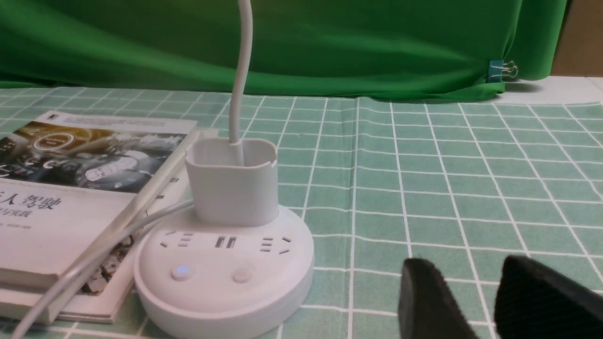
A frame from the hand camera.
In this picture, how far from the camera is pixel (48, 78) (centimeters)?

66.7

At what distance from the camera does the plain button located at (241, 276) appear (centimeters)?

29.8

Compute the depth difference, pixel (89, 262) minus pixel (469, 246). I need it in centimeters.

-6.4

